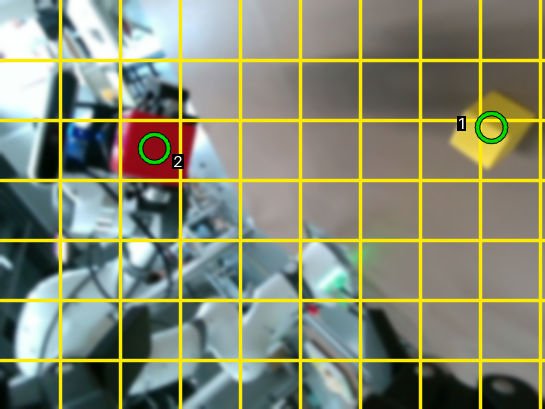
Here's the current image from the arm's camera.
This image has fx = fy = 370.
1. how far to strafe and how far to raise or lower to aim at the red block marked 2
9.6 centimetres left, 7.3 centimetres up
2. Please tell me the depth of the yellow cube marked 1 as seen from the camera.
approximately 34.7 centimetres
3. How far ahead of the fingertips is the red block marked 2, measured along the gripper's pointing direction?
approximately 14.8 centimetres
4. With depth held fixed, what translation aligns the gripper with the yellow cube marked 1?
20.9 centimetres right, 9.1 centimetres up
